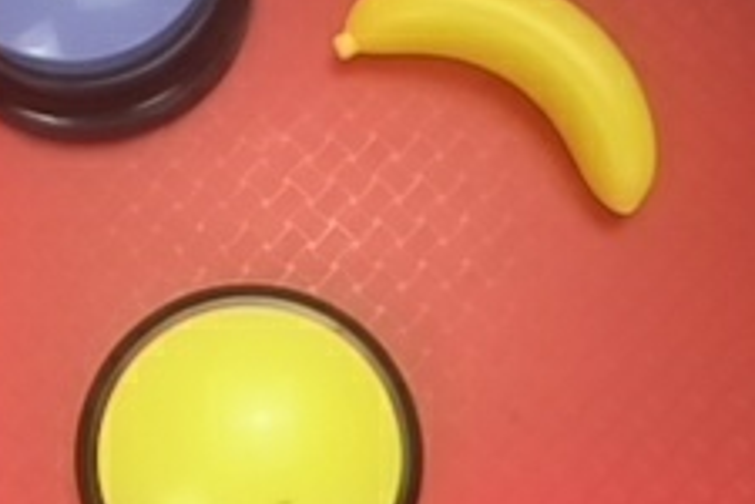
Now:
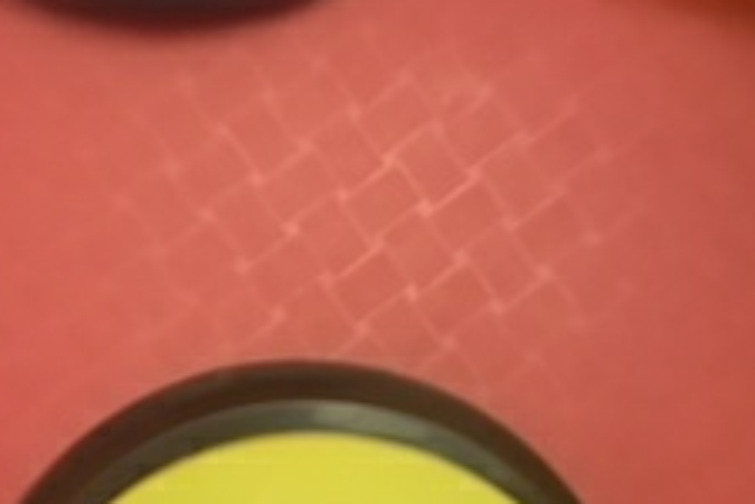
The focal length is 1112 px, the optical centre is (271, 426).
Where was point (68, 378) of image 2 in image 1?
[101, 323]
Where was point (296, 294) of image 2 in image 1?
[208, 259]
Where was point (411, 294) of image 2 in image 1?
[266, 247]
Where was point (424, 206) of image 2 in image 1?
[265, 202]
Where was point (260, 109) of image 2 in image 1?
[172, 169]
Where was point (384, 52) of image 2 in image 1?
[230, 127]
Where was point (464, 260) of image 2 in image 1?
[291, 225]
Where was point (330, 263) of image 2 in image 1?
[222, 240]
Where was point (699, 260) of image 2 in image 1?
[413, 201]
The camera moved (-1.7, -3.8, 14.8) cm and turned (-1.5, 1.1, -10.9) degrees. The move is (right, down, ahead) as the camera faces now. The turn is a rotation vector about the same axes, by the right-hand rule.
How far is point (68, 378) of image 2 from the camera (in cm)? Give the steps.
Same point in image 1: (101, 323)
Lens distortion: small
Without the rotation = (101, 323) rotated by (1.5, -1.1, 10.9) degrees = (104, 261)
Shift in y = 261 - 378 = -117 px
Pixels from centre = 261 - 426 = -165 px
Depth = (focal length * move down - pixels from centre * move ahead) / shift = (1112 * (-3.8) - (-165) * 14.8) / (-117) = (-4225.6 - (-2442)) / (-117) = -1783.6 / (-117) = 15.2 cm
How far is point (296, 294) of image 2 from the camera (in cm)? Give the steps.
Same point in image 1: (208, 259)
Lens distortion: small
Without the rotation = (208, 259) rotated by (1.5, -1.1, 10.9) degrees = (222, 218)
Shift in y = 218 - 294 = -76 px
Pixels from centre = 218 - 426 = -208 px
Depth = (focal length * move down - pixels from centre * move ahead) / shift = (1112 * (-3.8) - (-208) * 14.8) / (-76) = (-4225.6 - (-3078.4)) / (-76) = -1147.2 / (-76) = 15.1 cm
